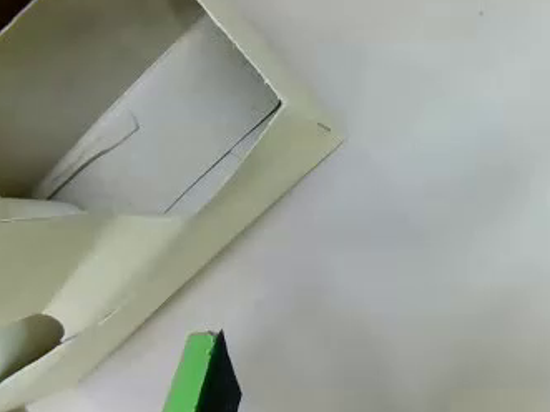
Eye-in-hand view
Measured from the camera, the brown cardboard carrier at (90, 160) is 27.7 centimetres away.
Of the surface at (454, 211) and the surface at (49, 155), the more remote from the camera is the surface at (49, 155).
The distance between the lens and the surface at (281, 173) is 22.6 centimetres.
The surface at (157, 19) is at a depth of 23.8 centimetres.
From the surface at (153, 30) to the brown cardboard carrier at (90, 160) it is 7.1 centimetres.
